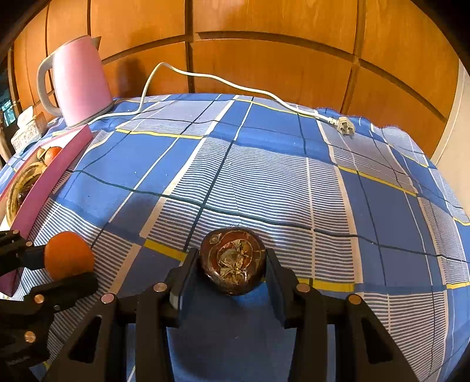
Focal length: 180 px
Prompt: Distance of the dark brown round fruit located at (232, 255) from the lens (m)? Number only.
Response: 0.101

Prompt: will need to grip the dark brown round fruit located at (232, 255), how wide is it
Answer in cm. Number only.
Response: 3.9

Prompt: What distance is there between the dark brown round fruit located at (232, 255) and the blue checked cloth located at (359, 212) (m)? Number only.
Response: 0.142

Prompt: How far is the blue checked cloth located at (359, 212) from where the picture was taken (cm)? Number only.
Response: 15.1

